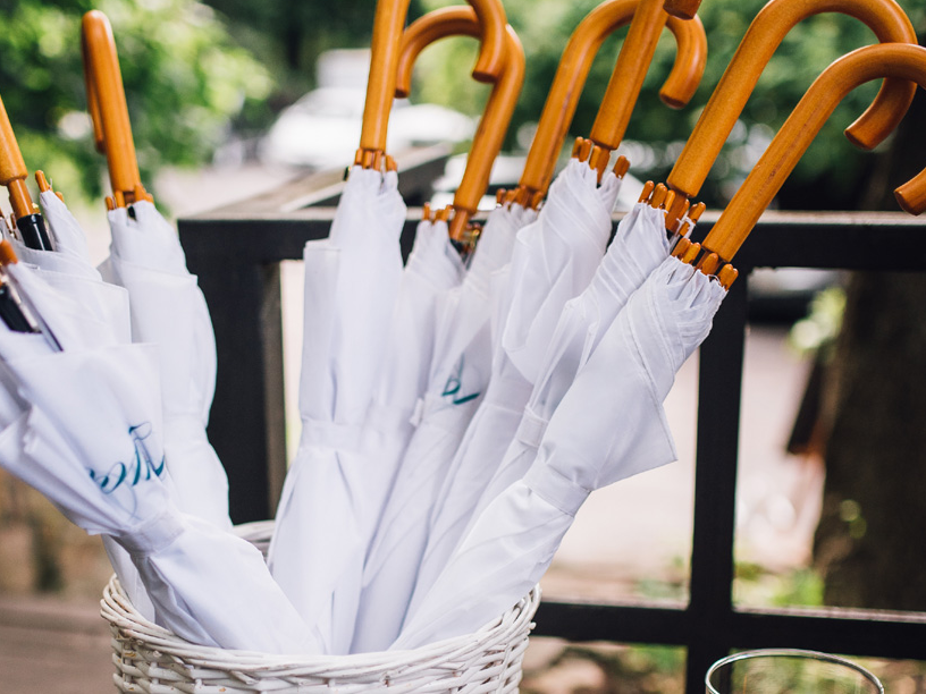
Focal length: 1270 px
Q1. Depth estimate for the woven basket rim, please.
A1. 880 mm

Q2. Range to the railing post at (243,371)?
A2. 1280 mm

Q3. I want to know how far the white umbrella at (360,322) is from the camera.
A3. 1095 mm

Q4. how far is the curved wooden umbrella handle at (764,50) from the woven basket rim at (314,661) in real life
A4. 562 mm

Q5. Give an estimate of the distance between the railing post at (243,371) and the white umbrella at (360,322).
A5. 229 mm

